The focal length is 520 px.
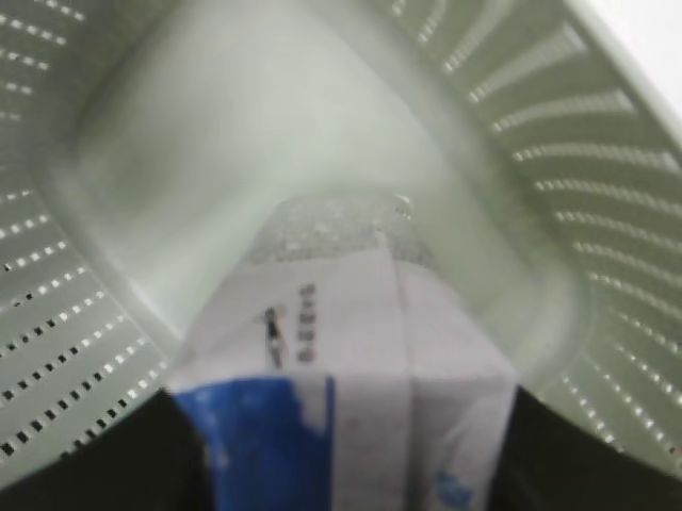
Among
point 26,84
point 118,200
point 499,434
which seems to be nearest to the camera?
point 499,434

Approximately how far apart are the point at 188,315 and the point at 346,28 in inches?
5.37

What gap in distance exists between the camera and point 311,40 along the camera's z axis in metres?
0.204

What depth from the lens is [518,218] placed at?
0.680 ft

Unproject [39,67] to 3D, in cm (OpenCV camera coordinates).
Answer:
(-11.2, -6.2, 19.4)

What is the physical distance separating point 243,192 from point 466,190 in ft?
0.298

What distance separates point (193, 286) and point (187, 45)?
0.099 metres

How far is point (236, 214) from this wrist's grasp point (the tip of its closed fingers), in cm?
11.3

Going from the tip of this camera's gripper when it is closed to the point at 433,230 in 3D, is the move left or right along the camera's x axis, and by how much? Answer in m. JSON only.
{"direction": "right", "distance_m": 0.037}

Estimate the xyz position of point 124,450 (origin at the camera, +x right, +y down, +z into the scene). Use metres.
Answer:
(-0.028, 0.027, 0.067)

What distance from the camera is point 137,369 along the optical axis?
22.4 centimetres

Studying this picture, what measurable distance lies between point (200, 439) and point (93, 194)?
0.596ft

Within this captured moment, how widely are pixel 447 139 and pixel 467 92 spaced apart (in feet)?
0.063

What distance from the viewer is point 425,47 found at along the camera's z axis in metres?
0.201

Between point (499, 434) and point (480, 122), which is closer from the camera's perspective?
point (499, 434)

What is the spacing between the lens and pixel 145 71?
21.1 centimetres

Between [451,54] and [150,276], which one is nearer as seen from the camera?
[451,54]

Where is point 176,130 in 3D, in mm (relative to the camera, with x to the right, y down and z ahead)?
(-68, -43, 215)

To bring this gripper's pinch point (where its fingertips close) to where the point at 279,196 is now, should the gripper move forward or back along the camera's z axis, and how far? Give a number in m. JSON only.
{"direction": "forward", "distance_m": 0.094}

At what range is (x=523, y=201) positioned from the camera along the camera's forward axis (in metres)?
0.204

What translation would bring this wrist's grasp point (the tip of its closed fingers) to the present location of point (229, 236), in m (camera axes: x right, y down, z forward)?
(-0.047, -0.025, 0.100)

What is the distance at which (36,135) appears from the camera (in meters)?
0.209

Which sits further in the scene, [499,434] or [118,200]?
[118,200]

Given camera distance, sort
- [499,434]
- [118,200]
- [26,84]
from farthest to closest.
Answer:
[118,200], [26,84], [499,434]

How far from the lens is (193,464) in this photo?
65 mm

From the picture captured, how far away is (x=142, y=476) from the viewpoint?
6.1 centimetres

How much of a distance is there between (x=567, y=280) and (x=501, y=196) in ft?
0.138
